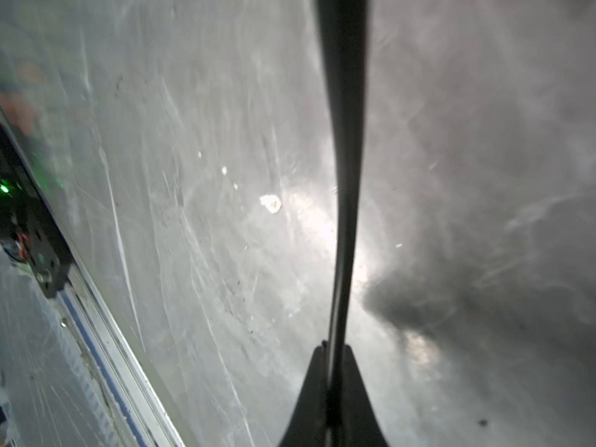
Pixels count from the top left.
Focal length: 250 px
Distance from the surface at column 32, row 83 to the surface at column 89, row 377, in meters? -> 0.29 m
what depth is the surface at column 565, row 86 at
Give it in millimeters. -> 67 mm
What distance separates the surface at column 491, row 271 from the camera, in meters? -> 0.08 m
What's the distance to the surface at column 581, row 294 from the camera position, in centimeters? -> 7 cm
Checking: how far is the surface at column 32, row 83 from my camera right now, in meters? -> 0.28 m
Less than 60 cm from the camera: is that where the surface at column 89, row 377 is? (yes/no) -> yes
